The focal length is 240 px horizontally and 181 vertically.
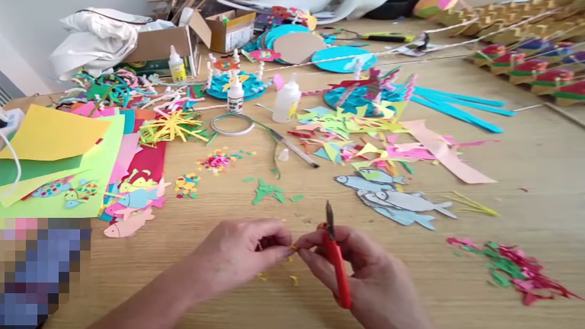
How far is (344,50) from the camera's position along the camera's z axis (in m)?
0.740

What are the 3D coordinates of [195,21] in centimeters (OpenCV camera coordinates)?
(-23.0, -51.1, 55.6)

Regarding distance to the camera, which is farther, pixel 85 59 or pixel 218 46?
pixel 218 46

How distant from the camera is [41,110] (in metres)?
0.373

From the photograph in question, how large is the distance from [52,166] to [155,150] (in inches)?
8.60

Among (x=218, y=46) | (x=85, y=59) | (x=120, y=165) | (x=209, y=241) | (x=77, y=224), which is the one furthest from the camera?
(x=218, y=46)

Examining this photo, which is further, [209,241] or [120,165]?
[120,165]

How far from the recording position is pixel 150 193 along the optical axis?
1.143 ft

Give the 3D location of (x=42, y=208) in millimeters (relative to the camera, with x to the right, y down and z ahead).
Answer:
(-379, 107, 274)

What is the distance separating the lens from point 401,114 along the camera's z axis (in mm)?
563

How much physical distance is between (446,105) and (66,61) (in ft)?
2.716

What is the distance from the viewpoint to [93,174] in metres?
0.340

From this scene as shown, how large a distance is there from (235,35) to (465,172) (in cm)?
70.8

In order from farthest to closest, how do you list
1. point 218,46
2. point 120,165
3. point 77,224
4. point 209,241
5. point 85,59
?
point 218,46 > point 85,59 > point 120,165 > point 77,224 > point 209,241

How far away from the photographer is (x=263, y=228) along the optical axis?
25.2cm

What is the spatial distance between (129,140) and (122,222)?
223mm

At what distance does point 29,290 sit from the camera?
25.6cm

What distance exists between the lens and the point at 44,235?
0.253m

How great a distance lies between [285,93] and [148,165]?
30.6 centimetres

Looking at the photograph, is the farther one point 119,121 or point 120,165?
point 119,121

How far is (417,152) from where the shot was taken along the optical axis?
510mm

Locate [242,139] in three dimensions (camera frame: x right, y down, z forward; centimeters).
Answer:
(-8.7, -6.3, 46.9)

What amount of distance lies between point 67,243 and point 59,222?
0.151 ft
